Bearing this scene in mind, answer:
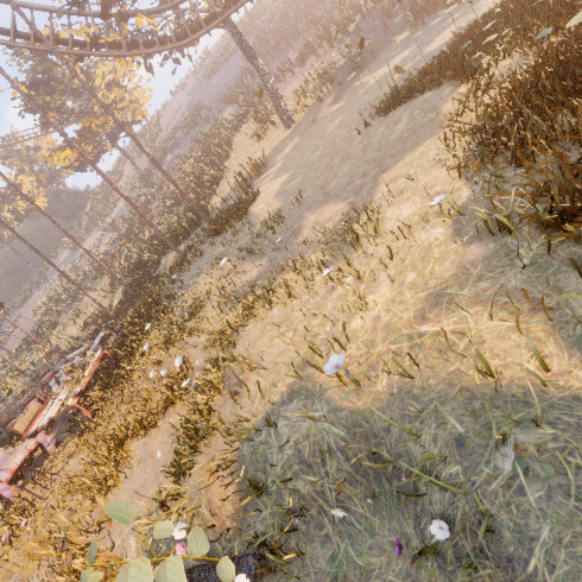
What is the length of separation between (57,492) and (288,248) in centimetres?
789

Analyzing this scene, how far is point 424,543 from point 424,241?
347 centimetres

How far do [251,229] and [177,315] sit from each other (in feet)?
12.5

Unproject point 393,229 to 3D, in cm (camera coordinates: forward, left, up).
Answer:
(603, -161, 95)

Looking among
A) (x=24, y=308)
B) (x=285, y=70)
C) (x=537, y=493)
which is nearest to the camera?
(x=537, y=493)

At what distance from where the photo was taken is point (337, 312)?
518 centimetres

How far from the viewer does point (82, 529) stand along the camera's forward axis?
21.4 ft

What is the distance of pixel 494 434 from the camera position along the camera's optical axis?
241 centimetres

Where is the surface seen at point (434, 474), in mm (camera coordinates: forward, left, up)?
(2768, -1059, -1363)

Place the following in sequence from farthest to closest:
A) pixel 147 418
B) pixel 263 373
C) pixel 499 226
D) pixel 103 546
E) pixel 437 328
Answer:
pixel 147 418 > pixel 103 546 > pixel 263 373 > pixel 499 226 > pixel 437 328

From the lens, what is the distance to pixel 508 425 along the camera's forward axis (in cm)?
248

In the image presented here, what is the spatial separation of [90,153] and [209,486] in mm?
38852

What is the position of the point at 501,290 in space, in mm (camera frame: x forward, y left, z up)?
(3453, -1897, -1)

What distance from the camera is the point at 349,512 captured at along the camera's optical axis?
12.1ft

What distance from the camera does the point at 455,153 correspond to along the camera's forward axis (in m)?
6.23

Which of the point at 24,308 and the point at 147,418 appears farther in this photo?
the point at 24,308

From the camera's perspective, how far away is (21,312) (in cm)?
5517

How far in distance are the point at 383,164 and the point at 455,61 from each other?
3021 millimetres

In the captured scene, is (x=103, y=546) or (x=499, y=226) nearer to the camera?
(x=499, y=226)

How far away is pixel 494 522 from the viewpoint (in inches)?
89.5

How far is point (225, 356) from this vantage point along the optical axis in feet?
21.6

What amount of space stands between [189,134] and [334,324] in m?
43.7

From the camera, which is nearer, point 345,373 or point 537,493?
point 537,493
